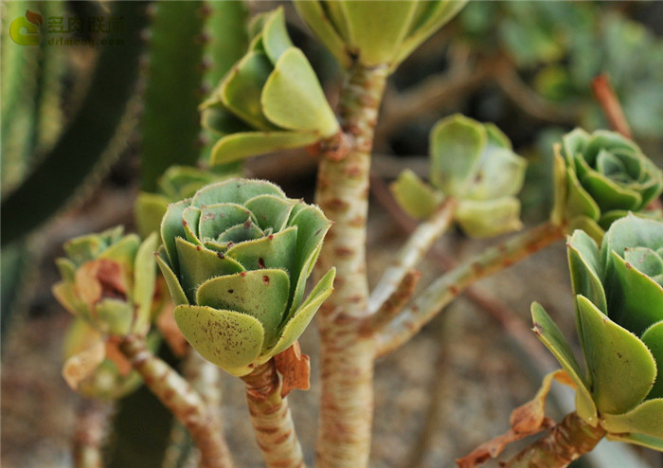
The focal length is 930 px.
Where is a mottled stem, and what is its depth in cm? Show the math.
Location: (462, 281)
Edges: (377, 346), (553, 225)
Size in pixels = √((553 − 377)² + (346 − 225)²) = 214 px
Real size ≈ 9.8 cm
Depth = focal length × real size / size in pixels = 930 × 9.8 / 214 = 42.6 cm
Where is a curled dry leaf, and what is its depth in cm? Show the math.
Location: (293, 369)
Edges: (295, 342), (295, 387)
Size in pixels = 387 − 342 = 45 px
Real size ≈ 1.6 cm
Depth = focal length × real size / size in pixels = 930 × 1.6 / 45 = 33.1 cm
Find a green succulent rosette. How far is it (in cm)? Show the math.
Location: (242, 270)
Edges: (242, 179), (242, 374)
Size in pixels = 374 − 179 = 195 px
Real size ≈ 6.4 cm
Depth = focal length × real size / size in pixels = 930 × 6.4 / 195 = 30.5 cm
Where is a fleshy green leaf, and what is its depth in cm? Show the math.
Location: (564, 360)
Edges: (533, 302), (596, 423)
Size in pixels = √((596 − 533)² + (423 − 302)²) = 136 px
Real size ≈ 4.8 cm
Depth = focal length × real size / size in pixels = 930 × 4.8 / 136 = 32.8 cm
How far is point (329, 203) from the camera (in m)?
0.401
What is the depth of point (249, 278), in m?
0.294
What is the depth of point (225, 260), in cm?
29.8
